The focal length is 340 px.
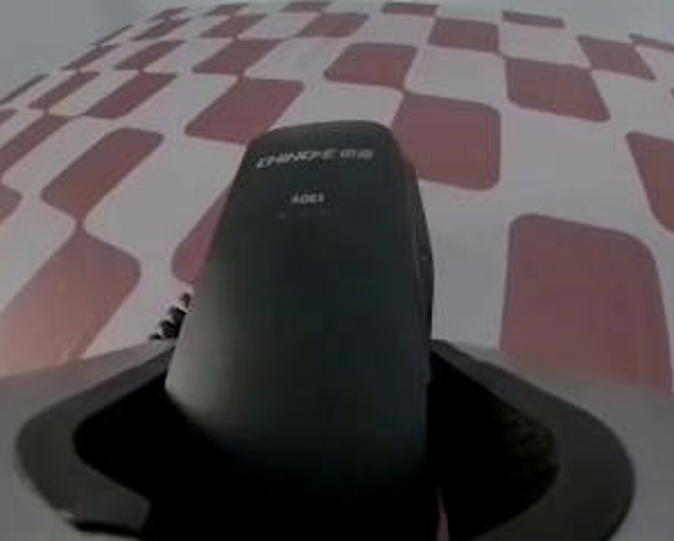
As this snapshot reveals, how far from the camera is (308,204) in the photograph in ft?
0.34

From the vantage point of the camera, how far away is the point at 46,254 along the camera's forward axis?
0.15 m

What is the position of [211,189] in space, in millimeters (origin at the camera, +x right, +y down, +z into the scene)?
(-67, -42, 172)

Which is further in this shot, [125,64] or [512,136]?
[125,64]

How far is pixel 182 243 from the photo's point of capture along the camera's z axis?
0.15 meters

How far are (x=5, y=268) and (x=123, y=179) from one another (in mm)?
88

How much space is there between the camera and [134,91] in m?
0.25

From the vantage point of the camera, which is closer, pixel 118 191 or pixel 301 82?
pixel 118 191

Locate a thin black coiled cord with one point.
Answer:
(177,315)

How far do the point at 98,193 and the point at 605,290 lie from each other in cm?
26.3

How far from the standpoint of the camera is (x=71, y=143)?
213mm

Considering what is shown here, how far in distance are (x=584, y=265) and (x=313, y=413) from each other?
0.398 ft

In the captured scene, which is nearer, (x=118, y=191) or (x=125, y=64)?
(x=118, y=191)

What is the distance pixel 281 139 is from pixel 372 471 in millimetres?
104

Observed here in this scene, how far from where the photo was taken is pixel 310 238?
0.10m

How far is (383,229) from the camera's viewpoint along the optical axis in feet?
0.33

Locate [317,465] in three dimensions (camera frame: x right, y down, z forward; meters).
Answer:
(-0.004, 0.046, 0.081)

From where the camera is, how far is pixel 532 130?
0.18 meters
